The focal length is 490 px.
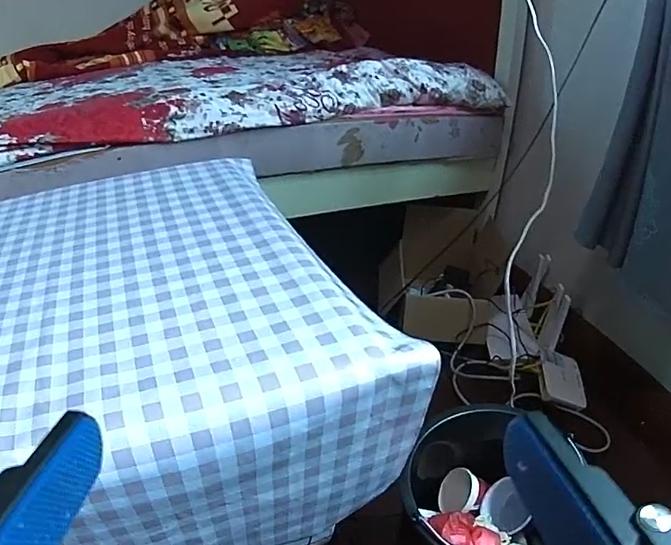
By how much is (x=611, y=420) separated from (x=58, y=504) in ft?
3.458

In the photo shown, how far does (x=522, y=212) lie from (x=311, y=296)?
0.922 meters

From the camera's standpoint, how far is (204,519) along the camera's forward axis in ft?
1.204

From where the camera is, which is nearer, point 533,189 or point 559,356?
point 559,356

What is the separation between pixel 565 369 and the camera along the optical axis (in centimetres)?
95.5

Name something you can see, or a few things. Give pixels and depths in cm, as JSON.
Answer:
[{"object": "bed", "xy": [201, 114], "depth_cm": 81.0}, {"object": "lilac checked cloth", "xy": [37, 340], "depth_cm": 37.0}]

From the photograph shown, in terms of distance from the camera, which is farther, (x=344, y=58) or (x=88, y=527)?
(x=344, y=58)

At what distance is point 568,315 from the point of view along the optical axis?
109.1cm

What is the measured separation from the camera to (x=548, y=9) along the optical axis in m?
0.944

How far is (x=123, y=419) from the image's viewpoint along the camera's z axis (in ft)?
1.002

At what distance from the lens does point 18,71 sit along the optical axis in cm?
121.2

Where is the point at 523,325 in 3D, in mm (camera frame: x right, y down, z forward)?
(453, 124, 1098)

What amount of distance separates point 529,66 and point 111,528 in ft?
3.975

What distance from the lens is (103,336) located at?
0.382 metres

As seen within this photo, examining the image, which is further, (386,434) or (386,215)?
(386,215)

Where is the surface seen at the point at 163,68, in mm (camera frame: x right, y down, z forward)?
(-479, -582, 1222)

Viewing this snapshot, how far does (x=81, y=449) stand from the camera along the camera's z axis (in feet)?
0.321

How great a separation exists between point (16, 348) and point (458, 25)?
1.260 m
